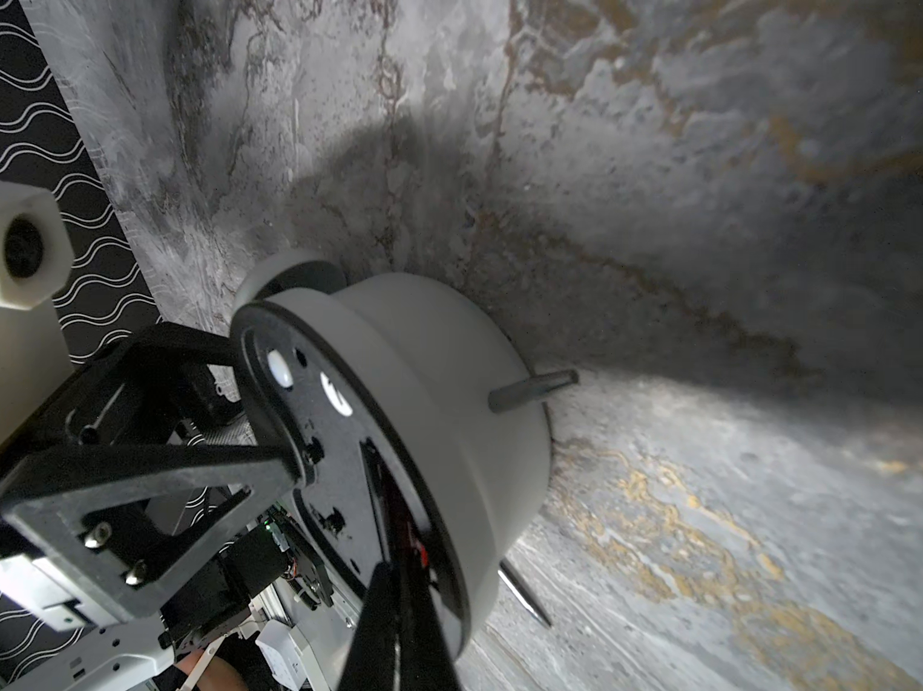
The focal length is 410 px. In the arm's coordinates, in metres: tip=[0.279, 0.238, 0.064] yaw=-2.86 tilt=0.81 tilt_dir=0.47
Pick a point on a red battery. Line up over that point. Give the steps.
Red battery: at (424, 558)
Spot straight below the gripper: (540, 448)
Gap right in the picture: about 0.003 m
Gap up in the picture: about 0.012 m (as if seen from straight overhead; perspective puts the point's pixel below the landing spot)
Picture right, in the arm's axes = (cos(yaw), sin(yaw)) = (cos(-2.86), sin(-2.86)) = (-0.961, -0.278)
Picture up, in the arm's axes = (-sin(yaw), cos(yaw)) = (0.278, -0.961)
Move = gap right * picture right + gap up * picture up = 0.003 * (-0.961, -0.278) + 0.012 * (0.278, -0.961) = (0.000, -0.012) m
Goal = tip + move = (0.279, 0.238) + (0.000, -0.012) = (0.279, 0.226) m
Length of the move = sqrt(0.000^2 + (-0.012)^2) = 0.012 m
Already lined up (within 0.02 m)? 0.012 < 0.02, so yes
